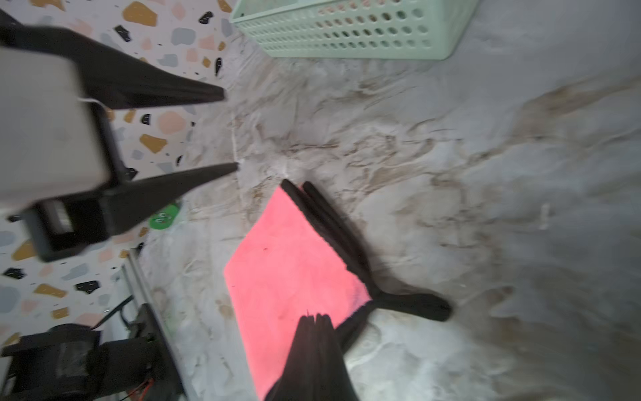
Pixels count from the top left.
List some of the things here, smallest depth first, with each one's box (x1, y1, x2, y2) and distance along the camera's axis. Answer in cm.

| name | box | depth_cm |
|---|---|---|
| light green plastic basket | [231, 0, 478, 60] | 20.0 |
| pink cloth | [225, 187, 371, 400] | 24.2 |

